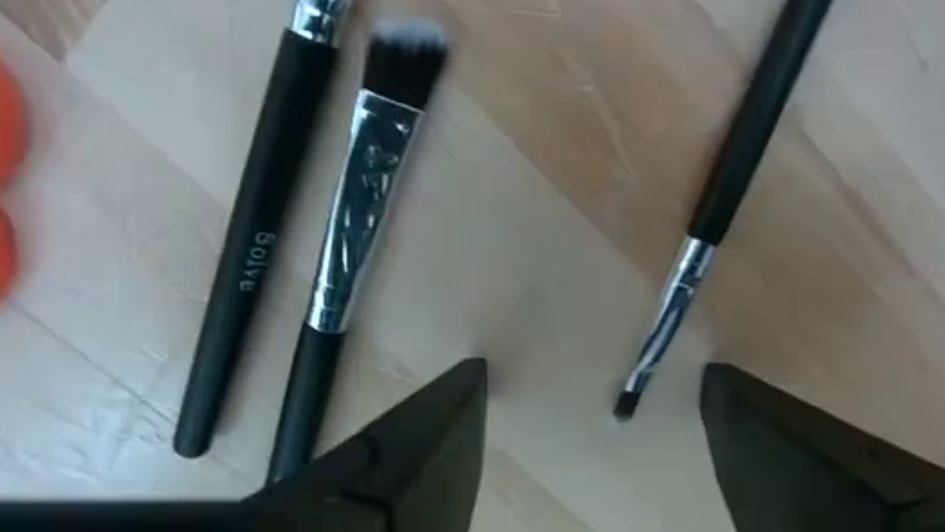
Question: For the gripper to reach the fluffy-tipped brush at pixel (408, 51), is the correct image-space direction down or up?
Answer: up

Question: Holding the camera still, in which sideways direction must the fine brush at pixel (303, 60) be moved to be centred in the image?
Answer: right

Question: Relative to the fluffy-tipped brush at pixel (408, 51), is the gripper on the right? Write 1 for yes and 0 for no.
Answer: 1

